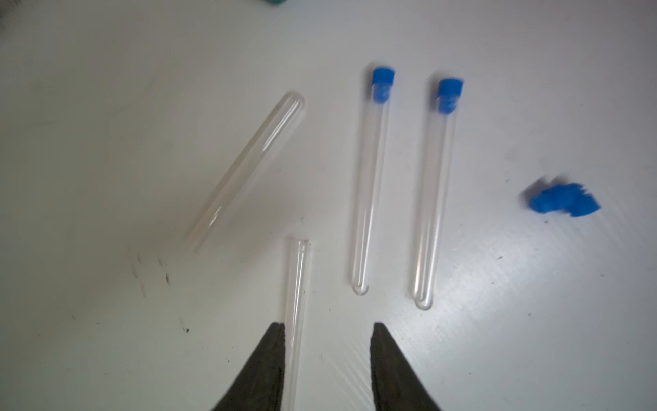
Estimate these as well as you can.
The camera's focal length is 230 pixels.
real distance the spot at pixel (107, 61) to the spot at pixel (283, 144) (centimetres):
17
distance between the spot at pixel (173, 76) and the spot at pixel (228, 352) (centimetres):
22
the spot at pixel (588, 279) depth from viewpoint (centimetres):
17
